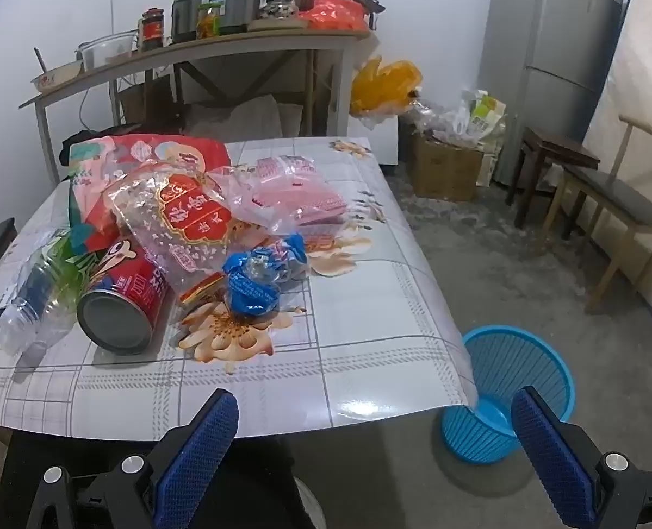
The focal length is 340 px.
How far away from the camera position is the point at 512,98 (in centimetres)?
138.1

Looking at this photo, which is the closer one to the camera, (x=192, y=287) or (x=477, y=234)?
(x=192, y=287)

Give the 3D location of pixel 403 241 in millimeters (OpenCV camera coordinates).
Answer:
(82, -25, 350)

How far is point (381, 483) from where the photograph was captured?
0.521 metres

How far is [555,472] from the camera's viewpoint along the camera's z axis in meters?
0.058

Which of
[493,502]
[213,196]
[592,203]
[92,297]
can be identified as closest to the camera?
[92,297]

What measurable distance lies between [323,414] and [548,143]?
134.4 centimetres

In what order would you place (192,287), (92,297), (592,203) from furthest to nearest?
(592,203) > (192,287) > (92,297)

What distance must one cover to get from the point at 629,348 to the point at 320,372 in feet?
3.703

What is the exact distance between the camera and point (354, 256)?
0.310m

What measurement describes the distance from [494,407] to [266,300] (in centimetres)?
62.3

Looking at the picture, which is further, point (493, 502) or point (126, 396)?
point (493, 502)

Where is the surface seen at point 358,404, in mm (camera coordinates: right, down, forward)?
(18, 85, 189)

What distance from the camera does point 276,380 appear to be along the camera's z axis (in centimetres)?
20.3

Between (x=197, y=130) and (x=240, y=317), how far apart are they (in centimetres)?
114.0

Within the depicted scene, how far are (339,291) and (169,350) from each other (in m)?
0.142

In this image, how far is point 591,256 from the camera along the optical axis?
3.756ft

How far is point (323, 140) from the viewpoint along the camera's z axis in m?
0.617

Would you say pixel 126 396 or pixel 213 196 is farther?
pixel 213 196

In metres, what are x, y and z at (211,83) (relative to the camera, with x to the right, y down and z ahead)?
(-0.630, -0.957, 1.516)

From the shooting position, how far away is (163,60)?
702 mm

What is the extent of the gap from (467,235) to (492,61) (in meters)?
1.220

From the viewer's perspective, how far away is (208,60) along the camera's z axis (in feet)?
4.809
